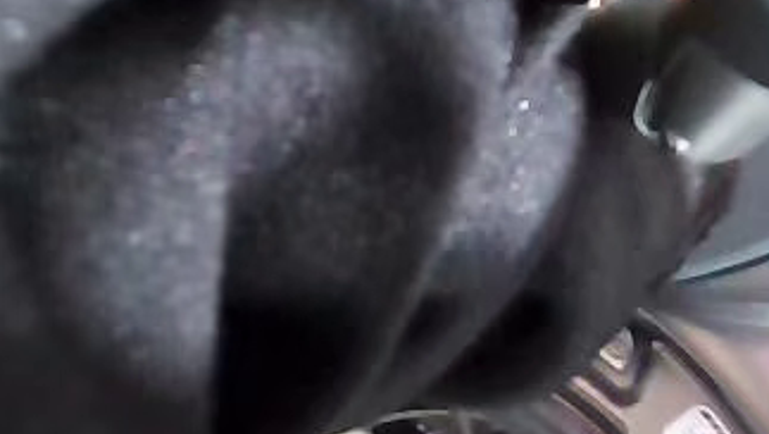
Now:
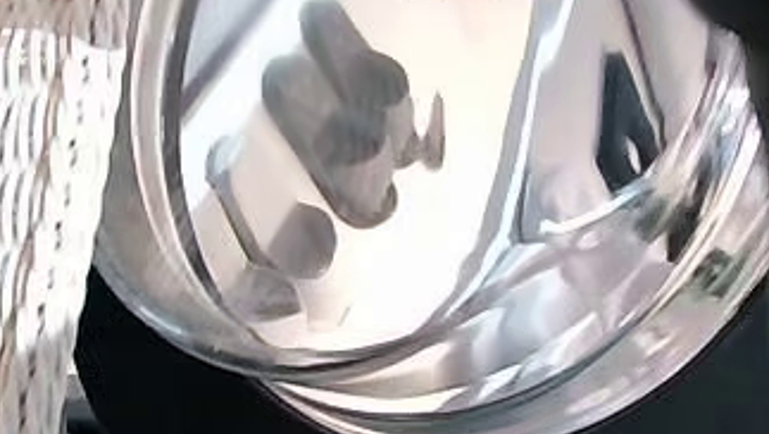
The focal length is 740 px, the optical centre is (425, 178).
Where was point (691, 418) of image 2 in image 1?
hidden
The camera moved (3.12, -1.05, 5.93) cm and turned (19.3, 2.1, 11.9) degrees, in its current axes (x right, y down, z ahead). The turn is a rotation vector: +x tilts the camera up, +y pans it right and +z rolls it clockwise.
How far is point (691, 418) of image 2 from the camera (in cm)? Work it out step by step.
Same point in image 1: hidden, so can't triangulate
Estimated depth ≈ 22.2 cm
